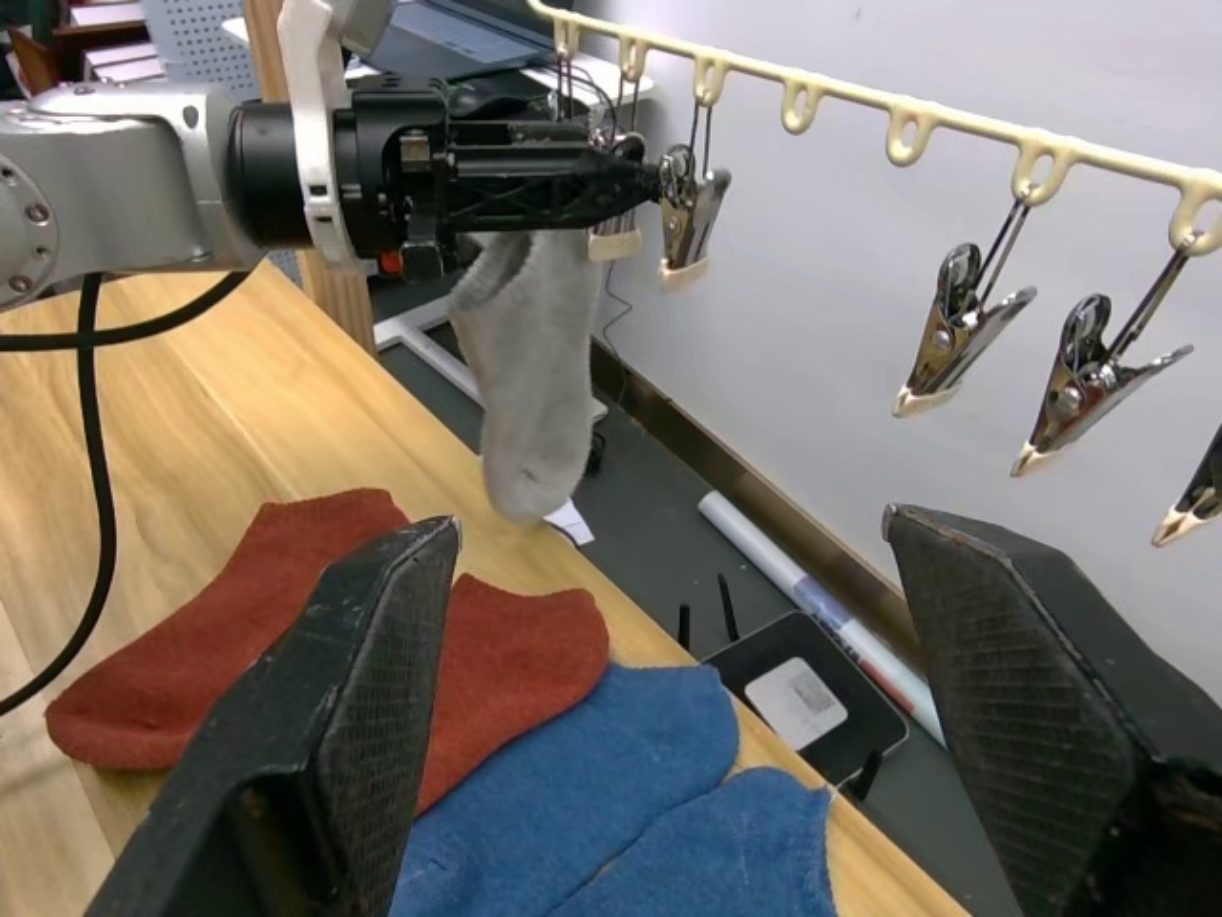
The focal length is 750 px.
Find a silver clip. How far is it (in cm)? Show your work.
Pixel: (961, 325)
Edges: (936, 289), (994, 339)
Span in pixels = sqrt((994 - 936)^2 + (339 - 289)^2) = 77 px
Physical span: about 2.1 cm
Distance from the camera = focal length * physical span / span in pixels = 750 * 2.1 / 77 = 20.5 cm
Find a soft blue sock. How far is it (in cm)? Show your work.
Pixel: (524, 831)
Edges: (515, 743), (604, 860)
Span in pixels = sqrt((604 - 515)^2 + (860 - 743)^2) = 147 px
Physical span: about 5.8 cm
Distance from the camera = focal length * physical span / span in pixels = 750 * 5.8 / 147 = 29.6 cm
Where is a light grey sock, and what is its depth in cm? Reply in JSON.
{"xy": [524, 304], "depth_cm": 30.0}
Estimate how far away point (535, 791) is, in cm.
30.1
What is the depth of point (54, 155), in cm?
21.2
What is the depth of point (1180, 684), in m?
0.062
